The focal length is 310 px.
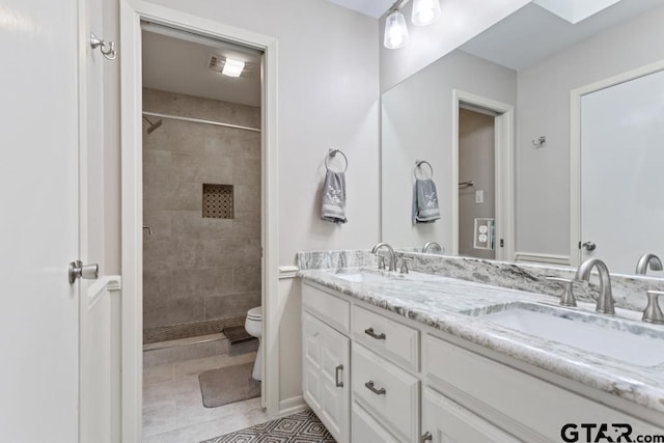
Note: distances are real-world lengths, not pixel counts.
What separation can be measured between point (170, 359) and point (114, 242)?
5.08ft

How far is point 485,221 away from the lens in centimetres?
152

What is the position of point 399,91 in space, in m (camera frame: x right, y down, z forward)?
(0.45, -0.86, 2.04)

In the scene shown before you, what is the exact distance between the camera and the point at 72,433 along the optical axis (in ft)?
2.48

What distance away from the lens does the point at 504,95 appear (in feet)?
4.53

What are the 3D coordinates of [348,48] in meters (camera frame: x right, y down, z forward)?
(0.11, -1.17, 2.08)

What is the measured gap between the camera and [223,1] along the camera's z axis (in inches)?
67.6

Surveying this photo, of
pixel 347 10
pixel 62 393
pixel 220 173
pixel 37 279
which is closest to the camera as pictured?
pixel 37 279

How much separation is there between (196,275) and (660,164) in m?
3.29

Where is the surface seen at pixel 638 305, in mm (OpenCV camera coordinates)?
(951, 261, 958)

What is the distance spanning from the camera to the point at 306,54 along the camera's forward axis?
1.93 meters

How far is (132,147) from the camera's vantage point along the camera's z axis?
1509 mm

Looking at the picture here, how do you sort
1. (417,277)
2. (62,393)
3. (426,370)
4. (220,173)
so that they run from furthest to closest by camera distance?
(220,173)
(417,277)
(426,370)
(62,393)

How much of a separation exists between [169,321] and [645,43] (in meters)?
3.57

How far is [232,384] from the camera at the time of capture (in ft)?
7.16

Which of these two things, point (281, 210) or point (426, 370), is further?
point (281, 210)

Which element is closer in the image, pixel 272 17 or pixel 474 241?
pixel 474 241

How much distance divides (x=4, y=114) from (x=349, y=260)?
1747mm

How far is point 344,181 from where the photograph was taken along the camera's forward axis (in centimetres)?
201

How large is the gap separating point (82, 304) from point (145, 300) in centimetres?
228

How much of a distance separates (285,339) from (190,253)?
1.73 metres

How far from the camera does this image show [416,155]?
1978 mm

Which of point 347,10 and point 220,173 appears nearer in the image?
point 347,10
